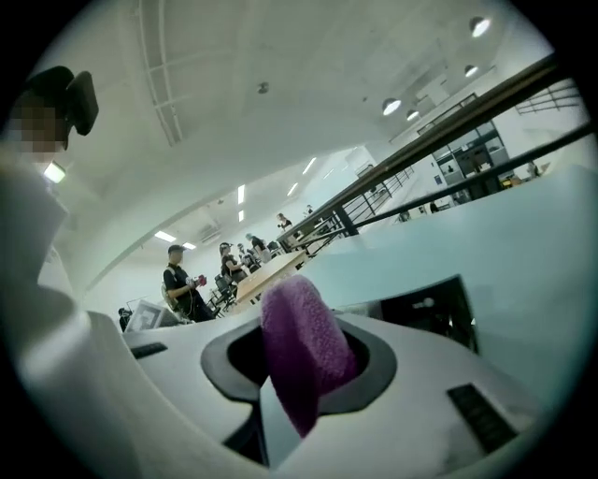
> Camera distance of the spot at pixel <223, 148>? Round it. Reply in plain English.
The image puts the spot at pixel <223, 148> at a depth of 205 cm.
> How far into the scene is the spot at pixel <410, 186>, counting from the camera? Round it. Reply in plain English.
The estimated depth of the spot at pixel <410, 186> from the camera is 428 cm.
> How far away does the spot at pixel <296, 125> sit from the point where this was shot? Round it. Reply in plain English.
From the lens, the spot at pixel <296, 125> is about 259 cm away.
> Measure the spot at pixel <283, 125> to the spot at pixel <296, 125>, straight line. Round it. Reply in plain English.
The distance of the spot at pixel <283, 125> from the spot at pixel <296, 125> is about 31 cm.
